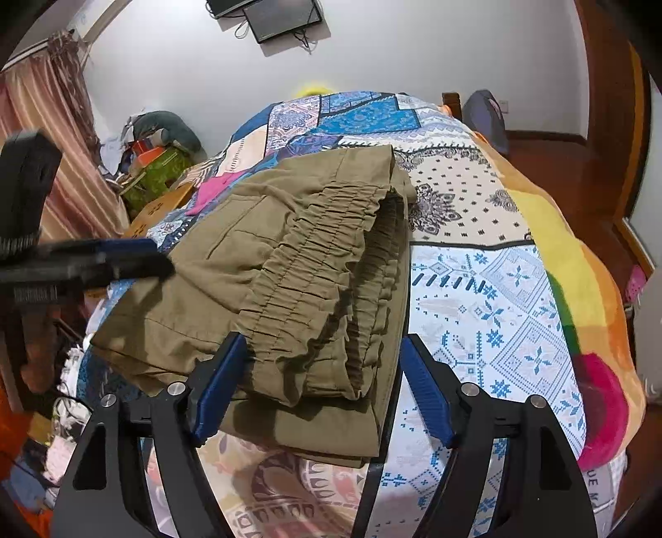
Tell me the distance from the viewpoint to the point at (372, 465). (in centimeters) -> 9.7cm
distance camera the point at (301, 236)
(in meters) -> 0.153m
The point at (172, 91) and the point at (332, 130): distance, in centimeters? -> 163.0cm
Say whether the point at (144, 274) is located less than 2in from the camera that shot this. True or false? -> false
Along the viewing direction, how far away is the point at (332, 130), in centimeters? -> 48.0cm
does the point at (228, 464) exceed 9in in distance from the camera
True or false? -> false
